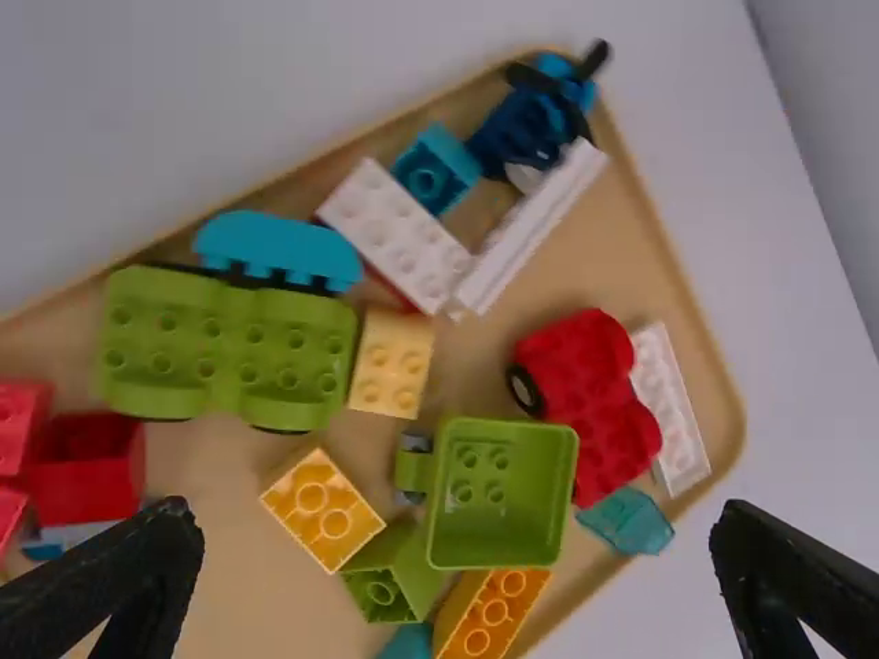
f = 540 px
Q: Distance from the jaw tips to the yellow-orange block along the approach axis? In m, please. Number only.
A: 0.107
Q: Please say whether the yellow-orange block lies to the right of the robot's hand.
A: Nope
